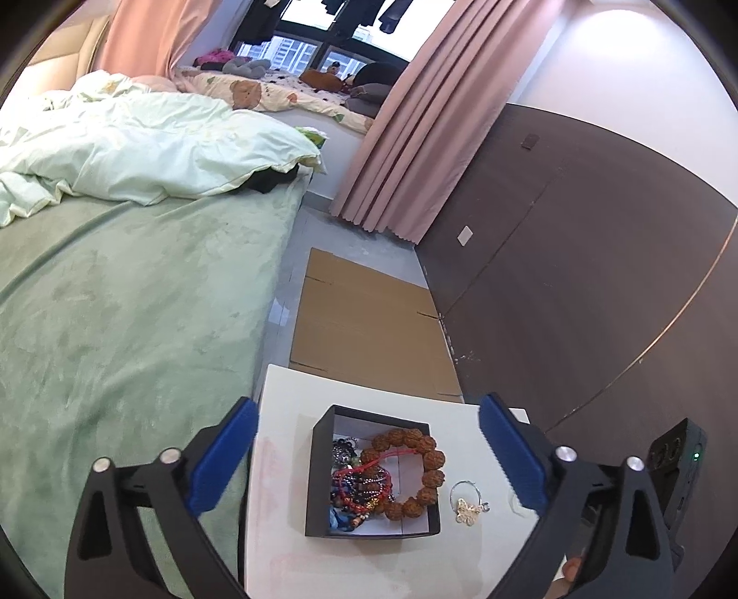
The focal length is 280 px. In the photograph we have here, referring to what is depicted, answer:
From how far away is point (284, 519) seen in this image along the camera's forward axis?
0.196 meters

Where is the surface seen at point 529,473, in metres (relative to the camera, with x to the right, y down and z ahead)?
(0.048, 0.048, 0.065)

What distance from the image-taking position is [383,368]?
1.017 m

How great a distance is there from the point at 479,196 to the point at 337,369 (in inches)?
45.18

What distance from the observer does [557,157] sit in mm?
855

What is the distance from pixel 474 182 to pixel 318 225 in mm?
933

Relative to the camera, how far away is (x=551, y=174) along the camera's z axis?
88.7cm

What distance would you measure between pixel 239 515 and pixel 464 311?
1210mm

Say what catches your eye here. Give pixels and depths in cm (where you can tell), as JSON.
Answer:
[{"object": "gold trinket", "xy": [468, 507], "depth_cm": 27.7}, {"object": "smooth white table", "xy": [286, 530], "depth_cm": 18.9}, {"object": "bed", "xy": [116, 323]}, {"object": "square black box", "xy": [323, 484], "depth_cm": 19.4}]

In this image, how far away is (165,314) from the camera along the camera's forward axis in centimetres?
27.5

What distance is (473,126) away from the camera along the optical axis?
123.6cm

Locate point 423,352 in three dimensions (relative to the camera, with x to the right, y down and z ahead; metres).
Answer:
(0.228, 0.155, 1.183)

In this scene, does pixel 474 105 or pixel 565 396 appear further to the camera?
pixel 474 105

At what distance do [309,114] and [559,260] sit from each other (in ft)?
4.697

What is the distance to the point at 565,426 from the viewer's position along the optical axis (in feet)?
2.086

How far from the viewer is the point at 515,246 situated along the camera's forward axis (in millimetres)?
1031

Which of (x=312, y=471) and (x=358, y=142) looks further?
(x=358, y=142)

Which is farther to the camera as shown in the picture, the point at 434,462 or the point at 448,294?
the point at 448,294
